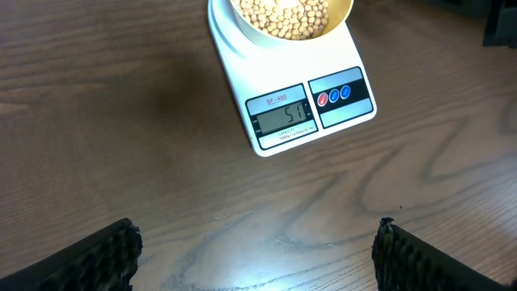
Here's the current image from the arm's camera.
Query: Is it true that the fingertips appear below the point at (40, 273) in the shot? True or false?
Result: False.
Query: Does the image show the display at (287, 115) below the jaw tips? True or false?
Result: False.
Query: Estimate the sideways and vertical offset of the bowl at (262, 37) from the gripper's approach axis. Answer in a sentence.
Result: In the gripper's own frame, pointing the fingers straight at the bowl at (262, 37) calls for a shift of 2mm to the right and 56mm up.
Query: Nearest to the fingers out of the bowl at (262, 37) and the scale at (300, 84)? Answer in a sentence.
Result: The answer is the bowl.
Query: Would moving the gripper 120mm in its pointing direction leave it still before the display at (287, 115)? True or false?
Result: True
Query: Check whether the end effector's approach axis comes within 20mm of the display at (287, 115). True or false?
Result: False
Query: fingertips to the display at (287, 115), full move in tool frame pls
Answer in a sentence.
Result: Move 29mm to the right, 22mm down and 193mm forward.
